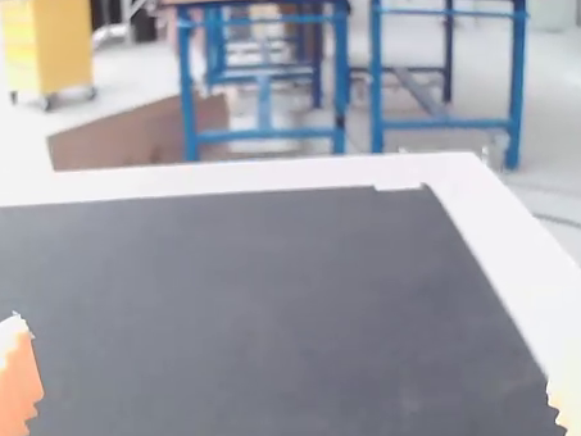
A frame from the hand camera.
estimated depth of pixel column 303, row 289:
0.72 m.
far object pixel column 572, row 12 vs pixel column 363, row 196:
Pixel column 572, row 12.
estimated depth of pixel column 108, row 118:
3.23 m.
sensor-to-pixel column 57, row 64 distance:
4.78 m.
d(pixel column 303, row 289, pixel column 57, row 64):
4.57 m.
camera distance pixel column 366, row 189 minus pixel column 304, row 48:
-3.76 m.
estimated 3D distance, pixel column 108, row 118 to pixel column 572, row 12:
6.32 m.
